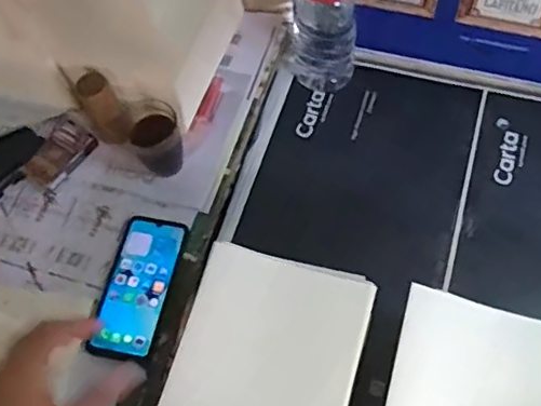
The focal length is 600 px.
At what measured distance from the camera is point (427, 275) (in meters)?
0.749

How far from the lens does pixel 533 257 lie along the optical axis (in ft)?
2.542

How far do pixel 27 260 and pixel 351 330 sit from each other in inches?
17.27

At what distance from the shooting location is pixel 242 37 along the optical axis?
91.3 cm

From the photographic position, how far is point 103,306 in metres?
0.718

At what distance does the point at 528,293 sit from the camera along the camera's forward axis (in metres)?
0.747

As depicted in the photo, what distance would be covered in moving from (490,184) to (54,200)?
1.925ft

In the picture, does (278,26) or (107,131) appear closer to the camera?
(107,131)

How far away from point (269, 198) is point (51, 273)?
293mm

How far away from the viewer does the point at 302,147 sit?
0.862m

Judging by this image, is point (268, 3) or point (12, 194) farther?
point (268, 3)

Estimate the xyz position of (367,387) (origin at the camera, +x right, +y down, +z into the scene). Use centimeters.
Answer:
(11.3, 21.5, 69.8)

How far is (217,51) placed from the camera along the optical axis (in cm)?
88.6

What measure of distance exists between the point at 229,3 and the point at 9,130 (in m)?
0.361

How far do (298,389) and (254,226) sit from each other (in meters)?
0.282

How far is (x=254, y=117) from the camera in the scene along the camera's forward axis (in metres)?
0.870

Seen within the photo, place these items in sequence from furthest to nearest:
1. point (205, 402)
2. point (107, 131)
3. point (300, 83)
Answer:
point (300, 83), point (107, 131), point (205, 402)

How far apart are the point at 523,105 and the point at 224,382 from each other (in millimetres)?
604

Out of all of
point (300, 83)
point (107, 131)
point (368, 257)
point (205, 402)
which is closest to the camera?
point (205, 402)

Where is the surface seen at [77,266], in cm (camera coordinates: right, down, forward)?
(-24.2, 7.9, 76.5)

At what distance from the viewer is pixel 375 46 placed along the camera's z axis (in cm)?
87.6

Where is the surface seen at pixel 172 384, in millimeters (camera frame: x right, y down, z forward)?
(-89, 166, 552)

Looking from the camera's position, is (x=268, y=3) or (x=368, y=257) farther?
(x=268, y=3)
